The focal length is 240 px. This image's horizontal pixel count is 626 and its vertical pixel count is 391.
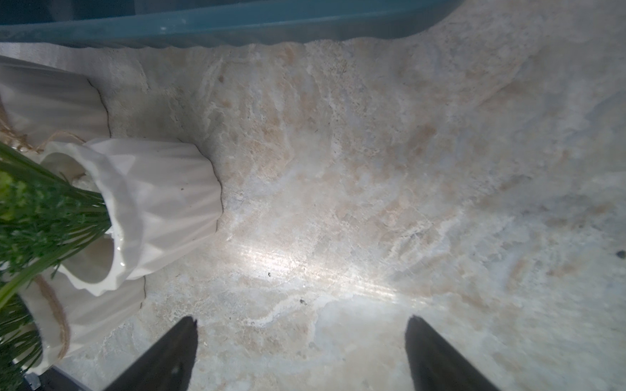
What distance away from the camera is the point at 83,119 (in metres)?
0.209

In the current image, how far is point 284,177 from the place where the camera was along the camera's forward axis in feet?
0.583

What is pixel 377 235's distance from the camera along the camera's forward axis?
0.166 meters

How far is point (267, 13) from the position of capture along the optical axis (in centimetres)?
8.5

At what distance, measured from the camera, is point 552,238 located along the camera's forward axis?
0.437 ft

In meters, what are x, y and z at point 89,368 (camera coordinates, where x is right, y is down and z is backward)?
(-0.302, 0.218, -0.315)

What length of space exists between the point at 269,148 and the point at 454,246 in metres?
0.136

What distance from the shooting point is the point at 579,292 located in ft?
0.442

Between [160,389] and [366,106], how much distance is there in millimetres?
153

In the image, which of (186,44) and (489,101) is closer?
(489,101)

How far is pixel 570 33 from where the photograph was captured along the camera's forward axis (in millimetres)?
115

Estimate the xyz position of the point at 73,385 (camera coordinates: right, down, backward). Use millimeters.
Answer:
(-340, 252, -331)

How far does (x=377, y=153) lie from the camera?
15.2 centimetres

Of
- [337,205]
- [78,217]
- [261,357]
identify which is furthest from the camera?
[261,357]

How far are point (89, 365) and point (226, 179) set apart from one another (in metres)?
0.342

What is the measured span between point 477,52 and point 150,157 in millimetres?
202

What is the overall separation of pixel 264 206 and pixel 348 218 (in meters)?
0.066

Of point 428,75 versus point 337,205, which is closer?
point 428,75

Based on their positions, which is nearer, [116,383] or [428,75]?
[116,383]

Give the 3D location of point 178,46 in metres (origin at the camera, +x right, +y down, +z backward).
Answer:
(-0.103, -0.106, -0.179)

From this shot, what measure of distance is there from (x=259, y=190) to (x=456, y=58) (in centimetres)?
14.7

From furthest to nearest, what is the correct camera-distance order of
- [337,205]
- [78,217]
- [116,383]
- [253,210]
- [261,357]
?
[261,357], [253,210], [337,205], [78,217], [116,383]

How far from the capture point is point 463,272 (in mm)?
153
